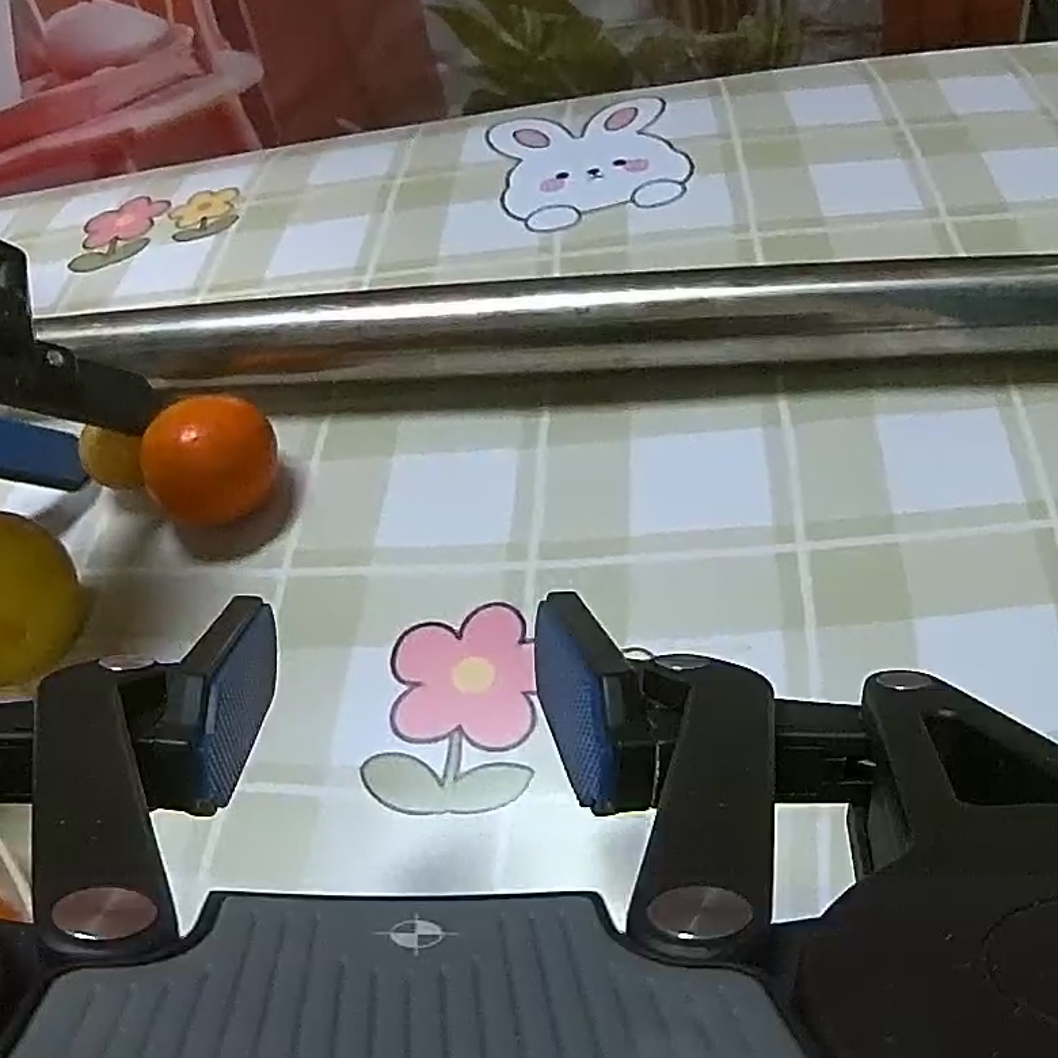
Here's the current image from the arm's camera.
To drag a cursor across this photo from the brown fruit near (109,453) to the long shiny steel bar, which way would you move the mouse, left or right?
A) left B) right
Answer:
B
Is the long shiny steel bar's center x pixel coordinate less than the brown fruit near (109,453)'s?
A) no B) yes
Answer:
A
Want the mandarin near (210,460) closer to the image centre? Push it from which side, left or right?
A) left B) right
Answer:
A
